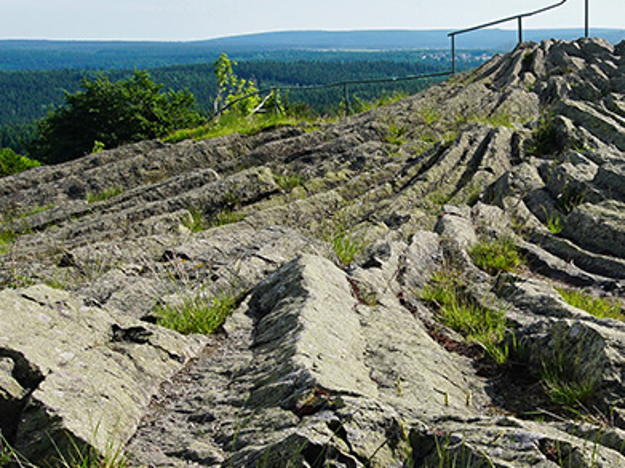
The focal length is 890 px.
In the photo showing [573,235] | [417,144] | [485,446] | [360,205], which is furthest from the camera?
[417,144]

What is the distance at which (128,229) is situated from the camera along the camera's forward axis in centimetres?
1099

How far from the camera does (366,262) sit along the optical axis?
26.4 feet

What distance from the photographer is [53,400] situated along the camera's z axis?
4.77 metres

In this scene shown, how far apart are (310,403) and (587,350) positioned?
6.52 feet

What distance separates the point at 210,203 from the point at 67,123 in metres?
56.2

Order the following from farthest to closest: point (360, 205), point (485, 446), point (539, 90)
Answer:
1. point (539, 90)
2. point (360, 205)
3. point (485, 446)

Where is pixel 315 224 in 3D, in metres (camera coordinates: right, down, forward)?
(0.09, -0.11, 10.31)

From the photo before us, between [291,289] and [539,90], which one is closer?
[291,289]

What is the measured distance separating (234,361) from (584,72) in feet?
40.3

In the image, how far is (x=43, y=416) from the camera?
15.3ft

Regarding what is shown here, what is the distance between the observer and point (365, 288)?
285 inches

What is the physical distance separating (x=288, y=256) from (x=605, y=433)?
13.8 ft

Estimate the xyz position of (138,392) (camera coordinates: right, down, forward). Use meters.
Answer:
(-0.93, 0.88, 5.32)

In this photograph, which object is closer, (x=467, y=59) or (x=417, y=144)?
(x=417, y=144)

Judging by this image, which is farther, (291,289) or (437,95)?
(437,95)

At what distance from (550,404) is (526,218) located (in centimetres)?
457

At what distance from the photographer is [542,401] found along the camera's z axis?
5625mm

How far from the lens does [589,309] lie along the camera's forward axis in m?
7.11

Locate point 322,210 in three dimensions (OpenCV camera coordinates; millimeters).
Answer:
(169, -288, 10825)

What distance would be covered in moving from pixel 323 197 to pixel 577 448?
723cm

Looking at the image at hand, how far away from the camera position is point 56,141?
216 feet

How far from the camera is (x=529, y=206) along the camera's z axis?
10.3 meters
